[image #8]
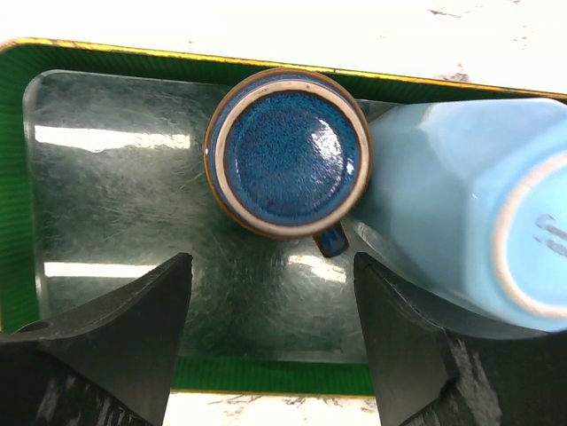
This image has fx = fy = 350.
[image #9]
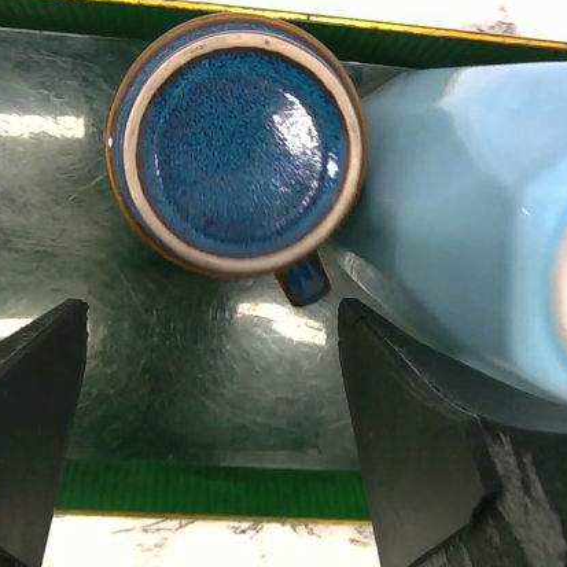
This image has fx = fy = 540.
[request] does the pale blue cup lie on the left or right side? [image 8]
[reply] right
